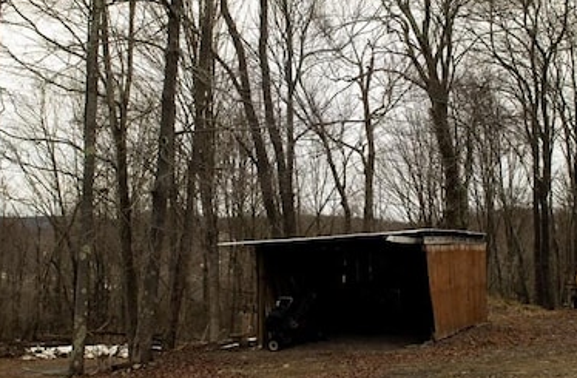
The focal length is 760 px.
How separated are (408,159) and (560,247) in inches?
475

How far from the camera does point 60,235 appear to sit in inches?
1262

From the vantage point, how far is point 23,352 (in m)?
26.1

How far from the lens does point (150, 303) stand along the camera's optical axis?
14.0m

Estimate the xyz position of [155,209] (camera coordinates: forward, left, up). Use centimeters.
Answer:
(1418, 246, -37)

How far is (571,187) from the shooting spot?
111ft

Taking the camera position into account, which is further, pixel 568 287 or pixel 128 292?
pixel 568 287

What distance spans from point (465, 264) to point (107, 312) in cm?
2185

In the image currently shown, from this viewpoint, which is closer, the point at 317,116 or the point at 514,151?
the point at 317,116

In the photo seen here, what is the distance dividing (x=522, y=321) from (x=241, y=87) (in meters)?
9.39

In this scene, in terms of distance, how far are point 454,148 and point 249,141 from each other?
781cm

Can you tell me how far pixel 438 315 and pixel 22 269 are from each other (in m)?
27.0

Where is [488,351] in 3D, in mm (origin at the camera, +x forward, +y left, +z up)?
(12489, -3329, -2698)

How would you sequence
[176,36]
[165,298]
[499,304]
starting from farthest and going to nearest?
[165,298] > [499,304] > [176,36]

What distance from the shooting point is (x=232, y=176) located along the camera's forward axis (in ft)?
90.5

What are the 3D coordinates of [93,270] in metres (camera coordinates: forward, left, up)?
(34.30, 8.66, -3.63)

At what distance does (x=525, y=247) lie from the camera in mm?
44710

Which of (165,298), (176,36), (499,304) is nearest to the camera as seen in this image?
(176,36)

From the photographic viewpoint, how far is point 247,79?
2070 cm

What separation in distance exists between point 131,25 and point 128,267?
19.9 ft

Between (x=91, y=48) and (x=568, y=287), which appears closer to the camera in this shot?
(x=91, y=48)

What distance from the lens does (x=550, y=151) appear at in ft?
100

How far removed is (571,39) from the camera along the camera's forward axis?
101ft
